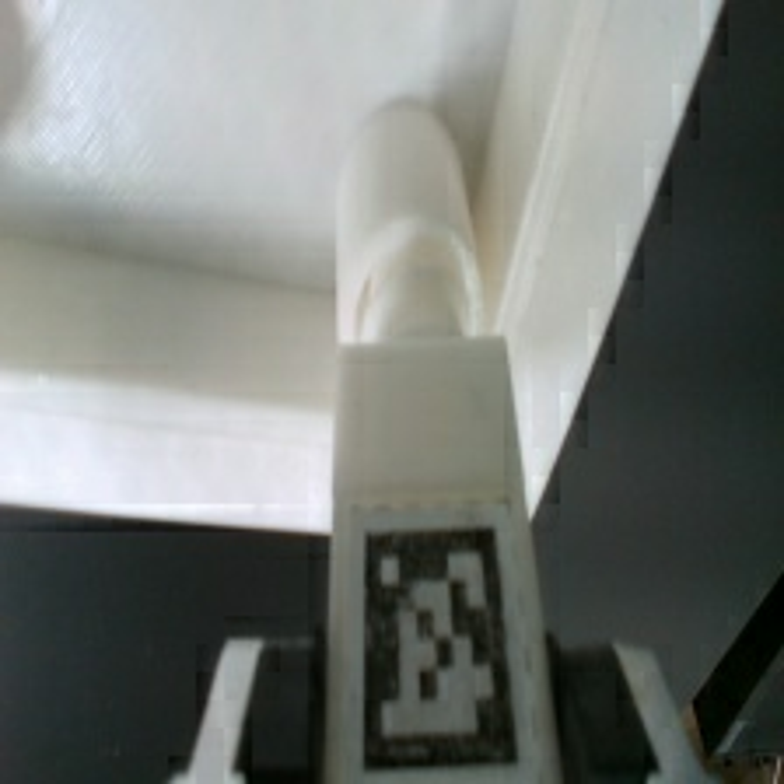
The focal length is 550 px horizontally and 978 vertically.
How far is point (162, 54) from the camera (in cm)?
12.0
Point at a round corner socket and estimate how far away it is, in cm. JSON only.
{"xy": [411, 218], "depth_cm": 11.0}
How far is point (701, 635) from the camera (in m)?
0.256
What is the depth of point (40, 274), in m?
0.131
